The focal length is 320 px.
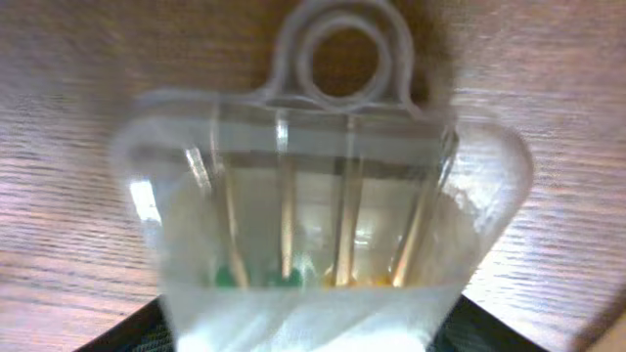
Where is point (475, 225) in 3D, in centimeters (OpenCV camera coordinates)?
(4.9, 1.5, 9.3)

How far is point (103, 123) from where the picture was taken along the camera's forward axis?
84 millimetres

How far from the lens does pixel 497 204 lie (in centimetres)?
8.9

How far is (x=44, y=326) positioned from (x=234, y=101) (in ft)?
0.450

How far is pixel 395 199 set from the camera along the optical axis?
0.088m

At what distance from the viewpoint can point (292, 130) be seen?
0.259 feet

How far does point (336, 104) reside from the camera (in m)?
0.076

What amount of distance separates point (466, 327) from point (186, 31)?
3.51 inches

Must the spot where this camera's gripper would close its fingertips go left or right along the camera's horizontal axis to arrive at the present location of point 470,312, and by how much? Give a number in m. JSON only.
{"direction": "right", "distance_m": 0.035}

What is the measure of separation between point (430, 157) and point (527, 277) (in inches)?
2.27

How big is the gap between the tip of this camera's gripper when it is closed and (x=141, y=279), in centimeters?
6.4

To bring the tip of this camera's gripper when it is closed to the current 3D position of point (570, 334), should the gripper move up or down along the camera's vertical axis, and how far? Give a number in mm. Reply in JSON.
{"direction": "down", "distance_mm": 24}

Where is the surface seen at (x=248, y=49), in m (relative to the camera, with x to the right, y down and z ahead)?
(-0.014, -0.028, 0.072)

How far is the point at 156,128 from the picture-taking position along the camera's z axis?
82 mm

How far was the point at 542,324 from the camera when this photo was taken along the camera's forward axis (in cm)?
11.3

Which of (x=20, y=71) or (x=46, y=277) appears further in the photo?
(x=46, y=277)

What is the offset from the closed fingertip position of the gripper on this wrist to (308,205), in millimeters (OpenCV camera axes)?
(0, -26, -6)

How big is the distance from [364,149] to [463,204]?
3.5 cm

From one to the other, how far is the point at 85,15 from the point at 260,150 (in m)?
0.049

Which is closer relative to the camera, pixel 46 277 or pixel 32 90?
pixel 32 90

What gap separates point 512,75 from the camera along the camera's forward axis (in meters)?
0.071

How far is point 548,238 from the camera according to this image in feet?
0.306

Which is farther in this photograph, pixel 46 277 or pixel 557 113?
pixel 46 277

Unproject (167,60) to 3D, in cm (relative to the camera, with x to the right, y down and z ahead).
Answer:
(-3.3, -2.7, 7.4)

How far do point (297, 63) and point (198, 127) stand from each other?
3.0 centimetres
